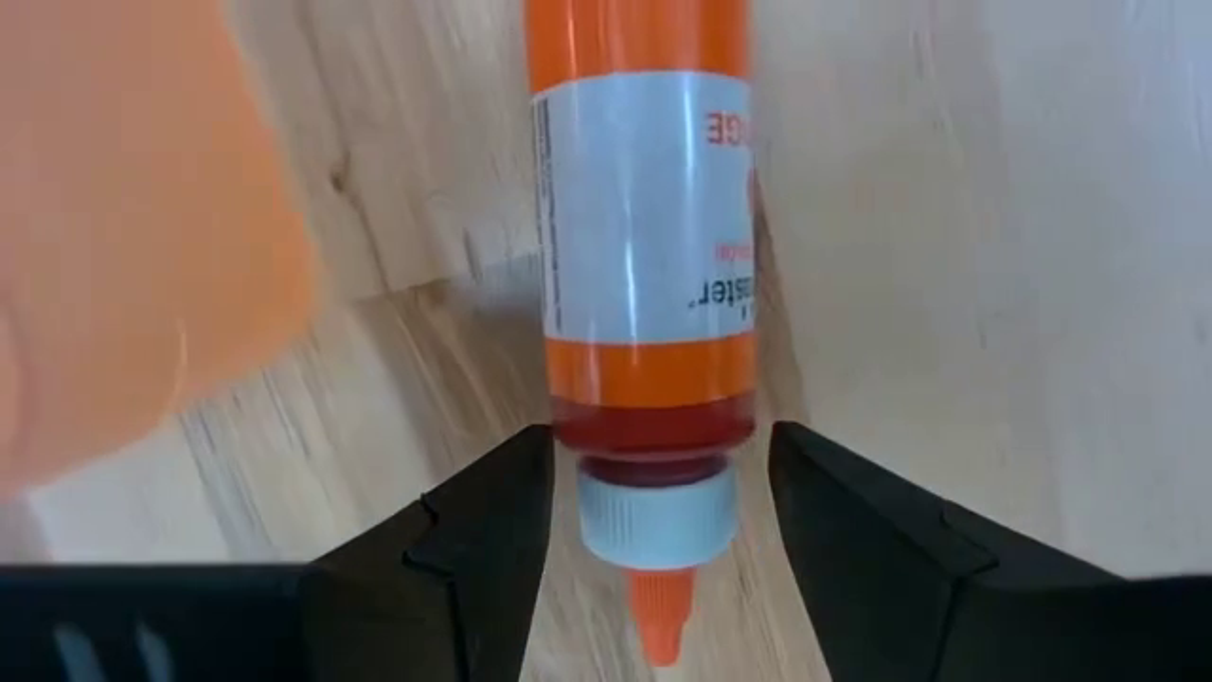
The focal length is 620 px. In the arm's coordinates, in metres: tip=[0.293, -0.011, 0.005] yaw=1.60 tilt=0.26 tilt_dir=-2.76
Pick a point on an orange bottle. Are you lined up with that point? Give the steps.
Orange bottle: pixel (644, 268)
Going straight down, the gripper lands at: (666, 454)
Gap right in the image ≈ -0.003 m
Gap up in the image ≈ 0.032 m
Image right, in the arm's axes = (cos(yaw), sin(yaw)) = (cos(1.60), sin(1.60)) = (-0.029, 1.000)
Image up, in the arm's axes = (-sin(yaw), cos(yaw)) = (-1.000, -0.029)
Move = gap right · image right + gap up · image up = -0.003 · (-0.029, 1.000) + 0.032 · (-1.000, -0.029) = (-0.032, -0.004) m
Target = tip + move = (0.293, -0.011) + (-0.032, -0.004) = (0.261, -0.015) m
Distance to move = √((-0.032)² + (-0.004)²) = 0.032 m
Lined up (within 0.02 m)? 0.032 ≥ 0.02, so no
